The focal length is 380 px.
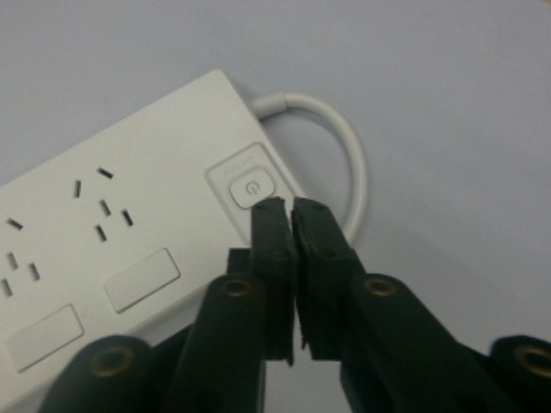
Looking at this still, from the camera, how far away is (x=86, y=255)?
0.15 meters

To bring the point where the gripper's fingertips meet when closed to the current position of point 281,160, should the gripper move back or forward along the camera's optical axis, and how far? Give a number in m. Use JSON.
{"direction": "forward", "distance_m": 0.052}

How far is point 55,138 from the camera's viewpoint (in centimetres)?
19.1

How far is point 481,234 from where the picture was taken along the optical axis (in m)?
0.18

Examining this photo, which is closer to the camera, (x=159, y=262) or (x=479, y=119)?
(x=159, y=262)

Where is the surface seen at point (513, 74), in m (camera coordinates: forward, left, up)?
(0.203, -0.125, 0.069)

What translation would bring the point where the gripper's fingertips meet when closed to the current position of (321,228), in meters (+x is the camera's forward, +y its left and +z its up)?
(-0.027, -0.008, 0.002)

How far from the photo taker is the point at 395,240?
179 millimetres

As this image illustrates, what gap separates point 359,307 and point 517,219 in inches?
6.04

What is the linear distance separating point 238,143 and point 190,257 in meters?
0.05

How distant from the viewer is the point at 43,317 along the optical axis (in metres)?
0.14

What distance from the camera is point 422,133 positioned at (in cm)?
19.4

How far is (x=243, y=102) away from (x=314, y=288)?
119mm

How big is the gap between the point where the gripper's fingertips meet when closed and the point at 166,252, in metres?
0.06

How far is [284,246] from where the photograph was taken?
0.08 meters

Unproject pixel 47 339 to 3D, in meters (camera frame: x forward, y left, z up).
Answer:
(0.142, 0.090, -0.053)

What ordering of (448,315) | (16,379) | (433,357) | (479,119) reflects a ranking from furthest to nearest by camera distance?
(479,119) → (448,315) → (16,379) → (433,357)

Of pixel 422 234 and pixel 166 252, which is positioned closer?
pixel 166 252

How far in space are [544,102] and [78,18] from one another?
10.23 inches

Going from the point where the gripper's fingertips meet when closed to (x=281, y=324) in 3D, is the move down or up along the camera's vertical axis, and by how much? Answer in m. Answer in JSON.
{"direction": "down", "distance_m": 0.018}

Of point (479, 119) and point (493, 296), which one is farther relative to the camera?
point (479, 119)

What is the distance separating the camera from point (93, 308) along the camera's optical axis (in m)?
0.15

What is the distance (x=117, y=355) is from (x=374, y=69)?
0.19 meters

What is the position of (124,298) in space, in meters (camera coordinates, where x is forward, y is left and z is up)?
(0.147, 0.061, -0.037)

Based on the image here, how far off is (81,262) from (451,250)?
165mm

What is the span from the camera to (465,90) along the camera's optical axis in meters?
0.20

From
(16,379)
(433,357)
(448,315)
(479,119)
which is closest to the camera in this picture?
(433,357)
